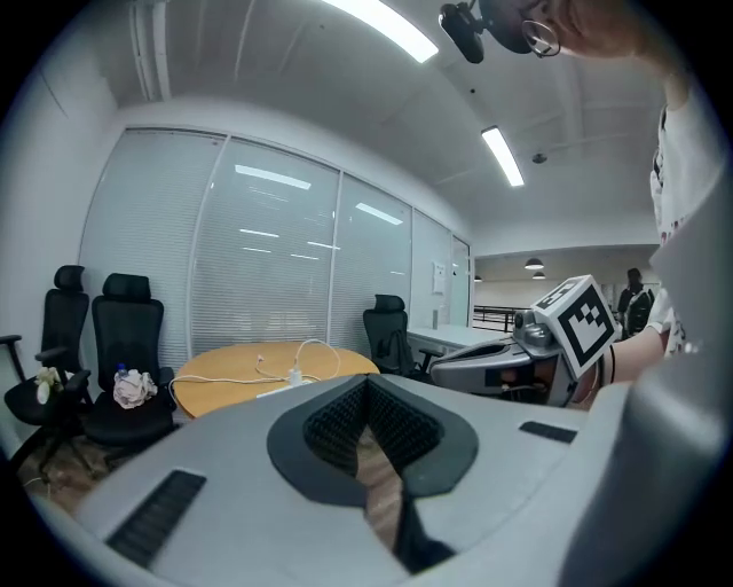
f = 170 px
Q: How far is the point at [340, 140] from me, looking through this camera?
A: The point at [340, 140] is at a depth of 5.0 feet.
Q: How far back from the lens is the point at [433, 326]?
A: Judging by eye, the point at [433, 326] is 6.9 feet from the camera.
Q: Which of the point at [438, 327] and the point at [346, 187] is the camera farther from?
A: Between the point at [438, 327] and the point at [346, 187], the greater distance from the camera belongs to the point at [438, 327].
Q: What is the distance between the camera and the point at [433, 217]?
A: Measured from the camera, the point at [433, 217] is 7.8 feet away.
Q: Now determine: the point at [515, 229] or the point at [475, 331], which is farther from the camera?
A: Ranking the point at [515, 229] and the point at [475, 331] by depth, the farther comes out as the point at [515, 229].
